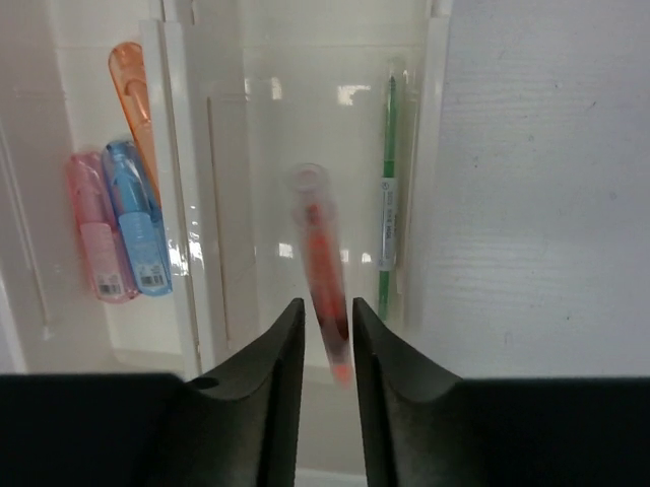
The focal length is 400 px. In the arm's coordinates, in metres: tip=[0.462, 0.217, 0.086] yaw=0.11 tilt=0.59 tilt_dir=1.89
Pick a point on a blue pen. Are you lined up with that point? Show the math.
Blue pen: at (138, 212)
Going straight down, the gripper lands at: (348, 245)
Offset right in the image ≈ -0.110 m
Offset up in the image ≈ 0.018 m
Image right, in the arm's axes = (cos(yaw), sin(yaw)) = (cos(0.11), sin(0.11)) = (0.994, 0.110)
Image up, in the arm's axes = (-sin(yaw), cos(yaw)) = (-0.110, 0.994)
Move = offset right × image right + offset up × image up = -0.110 × (0.994, 0.110) + 0.018 × (-0.110, 0.994) = (-0.111, 0.006) m
Goal = tip + move = (0.462, 0.217) + (-0.111, 0.006) = (0.351, 0.223) m
Length of the move = √((-0.111)² + 0.006²) = 0.111 m
Lined up (within 0.02 m)? 0.111 ≥ 0.02, so no
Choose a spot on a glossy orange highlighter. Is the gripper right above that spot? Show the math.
Glossy orange highlighter: at (125, 60)
Going straight down, the gripper lands at: (348, 245)
Offset right in the image ≈ -0.105 m
Offset up in the image ≈ 0.091 m
Image right, in the arm's axes = (cos(yaw), sin(yaw)) = (cos(0.11), sin(0.11)) = (0.994, 0.110)
Image up, in the arm's axes = (-sin(yaw), cos(yaw)) = (-0.110, 0.994)
Move = offset right × image right + offset up × image up = -0.105 × (0.994, 0.110) + 0.091 × (-0.110, 0.994) = (-0.114, 0.079) m
Goal = tip + move = (0.462, 0.217) + (-0.114, 0.079) = (0.348, 0.296) m
Length of the move = √((-0.114)² + 0.079²) = 0.139 m
Lined up (within 0.02 m)? 0.139 ≥ 0.02, so no
